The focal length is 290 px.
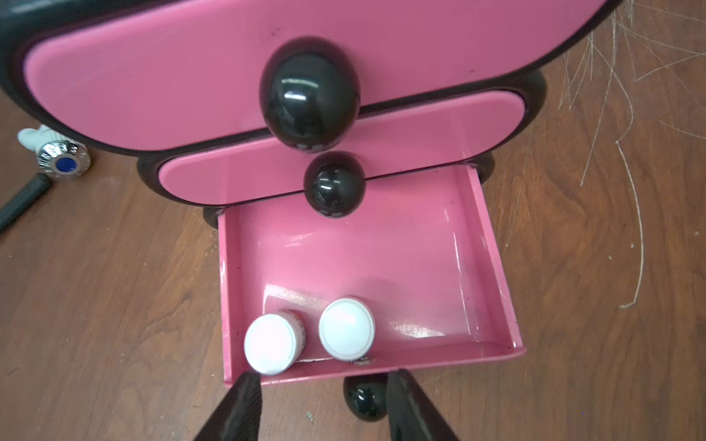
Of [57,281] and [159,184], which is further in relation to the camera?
[57,281]

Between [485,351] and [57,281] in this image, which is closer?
[485,351]

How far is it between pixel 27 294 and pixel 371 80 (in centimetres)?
34.7

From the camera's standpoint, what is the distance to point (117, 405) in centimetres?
20.6

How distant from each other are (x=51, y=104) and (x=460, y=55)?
12.6cm

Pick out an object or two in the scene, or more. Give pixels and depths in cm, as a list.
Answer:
- paint cans (270, 343): 16.8 cm
- open drawer (374, 254): 20.8 cm

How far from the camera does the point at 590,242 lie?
21.4 cm

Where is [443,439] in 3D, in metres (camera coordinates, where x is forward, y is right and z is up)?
(0.068, 0.020, -0.046)

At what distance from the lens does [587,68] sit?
253mm

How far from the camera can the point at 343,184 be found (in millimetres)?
128

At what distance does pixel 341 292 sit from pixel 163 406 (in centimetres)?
15.4

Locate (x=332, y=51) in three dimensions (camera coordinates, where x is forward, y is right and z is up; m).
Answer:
(0.080, -0.006, 0.043)

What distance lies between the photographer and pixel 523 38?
92mm

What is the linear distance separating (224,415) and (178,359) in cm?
18.3

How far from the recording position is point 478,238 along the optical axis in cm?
19.0

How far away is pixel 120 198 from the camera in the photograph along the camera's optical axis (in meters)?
0.261

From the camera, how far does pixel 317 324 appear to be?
20.1 centimetres

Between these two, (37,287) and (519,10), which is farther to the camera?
(37,287)
